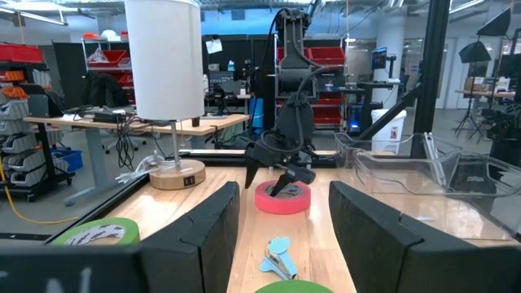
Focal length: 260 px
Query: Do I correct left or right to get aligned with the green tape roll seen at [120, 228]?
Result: left
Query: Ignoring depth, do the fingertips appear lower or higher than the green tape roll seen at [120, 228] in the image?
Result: higher
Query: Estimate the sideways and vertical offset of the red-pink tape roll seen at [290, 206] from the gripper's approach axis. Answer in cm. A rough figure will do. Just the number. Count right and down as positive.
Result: [+4, +22]
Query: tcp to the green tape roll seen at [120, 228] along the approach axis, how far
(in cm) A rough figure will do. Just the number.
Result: 26
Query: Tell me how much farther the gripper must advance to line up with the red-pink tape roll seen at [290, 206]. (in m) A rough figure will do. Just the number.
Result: 0.35
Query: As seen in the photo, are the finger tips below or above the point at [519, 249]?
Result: above
